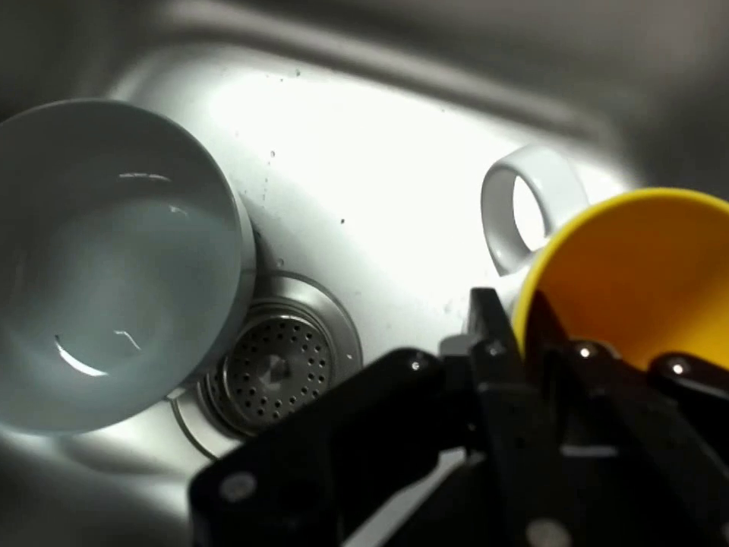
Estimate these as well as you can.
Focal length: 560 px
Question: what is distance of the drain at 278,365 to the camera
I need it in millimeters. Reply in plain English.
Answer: The camera sees the drain at 278,365 at a depth of 347 mm.

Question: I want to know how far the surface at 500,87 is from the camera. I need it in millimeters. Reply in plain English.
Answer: In this image, the depth of the surface at 500,87 is roughly 336 mm.

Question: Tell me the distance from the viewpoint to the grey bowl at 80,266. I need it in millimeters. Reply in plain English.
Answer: The grey bowl at 80,266 has a depth from the camera of 365 mm.

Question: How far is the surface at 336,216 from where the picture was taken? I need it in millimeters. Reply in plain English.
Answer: Judging by eye, the surface at 336,216 is 355 mm from the camera.

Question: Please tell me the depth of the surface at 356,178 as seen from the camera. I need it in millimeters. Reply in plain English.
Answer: The surface at 356,178 is at a depth of 356 mm.

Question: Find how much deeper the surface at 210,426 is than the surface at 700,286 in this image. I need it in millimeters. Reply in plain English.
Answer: Depth-wise, the surface at 210,426 exceeds the surface at 700,286 by 174 mm.

